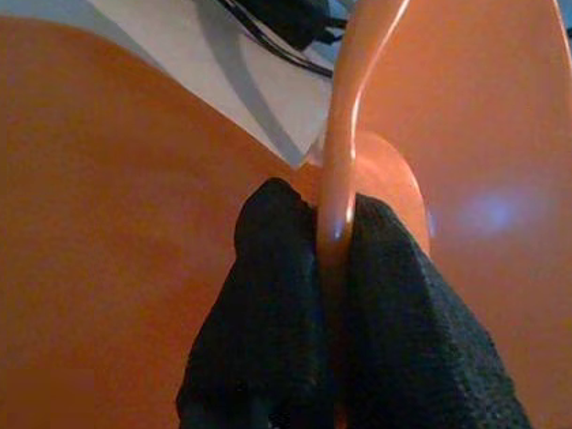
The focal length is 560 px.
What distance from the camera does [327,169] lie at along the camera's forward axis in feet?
0.266

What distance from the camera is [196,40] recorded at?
0.307 m

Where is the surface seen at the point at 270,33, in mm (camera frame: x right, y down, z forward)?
(-12, -134, 398)

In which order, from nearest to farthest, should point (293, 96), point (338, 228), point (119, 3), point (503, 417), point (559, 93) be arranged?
point (503, 417)
point (338, 228)
point (559, 93)
point (119, 3)
point (293, 96)

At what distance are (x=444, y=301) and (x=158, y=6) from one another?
0.281 metres

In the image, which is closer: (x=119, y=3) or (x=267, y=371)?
(x=267, y=371)

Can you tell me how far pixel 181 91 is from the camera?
221 millimetres

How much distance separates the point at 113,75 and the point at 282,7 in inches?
8.80

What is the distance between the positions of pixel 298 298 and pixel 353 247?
1.6 cm

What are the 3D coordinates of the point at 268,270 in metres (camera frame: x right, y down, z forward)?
(-0.002, 0.007, 0.070)

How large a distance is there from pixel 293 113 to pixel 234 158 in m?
0.131

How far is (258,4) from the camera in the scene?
1.269ft

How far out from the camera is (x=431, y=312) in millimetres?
66

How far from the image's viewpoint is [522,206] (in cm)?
20.7

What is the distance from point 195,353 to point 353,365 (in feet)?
0.064

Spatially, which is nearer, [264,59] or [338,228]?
[338,228]

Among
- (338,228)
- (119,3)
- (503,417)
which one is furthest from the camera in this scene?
(119,3)

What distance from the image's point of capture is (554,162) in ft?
0.666

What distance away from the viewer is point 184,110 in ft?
0.710

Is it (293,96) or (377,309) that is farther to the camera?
(293,96)

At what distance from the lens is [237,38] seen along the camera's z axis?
1.142ft

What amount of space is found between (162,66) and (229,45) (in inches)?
3.14

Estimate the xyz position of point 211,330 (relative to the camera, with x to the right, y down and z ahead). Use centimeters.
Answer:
(-0.9, 1.4, 6.8)
